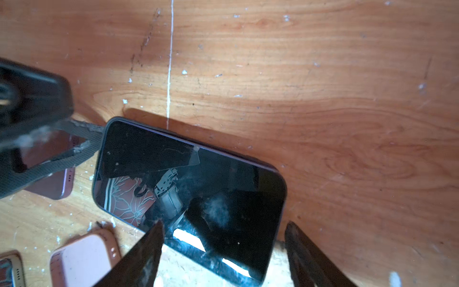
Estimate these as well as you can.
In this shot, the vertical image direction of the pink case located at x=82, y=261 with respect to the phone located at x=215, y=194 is down.
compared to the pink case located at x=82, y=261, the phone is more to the right in this shot.
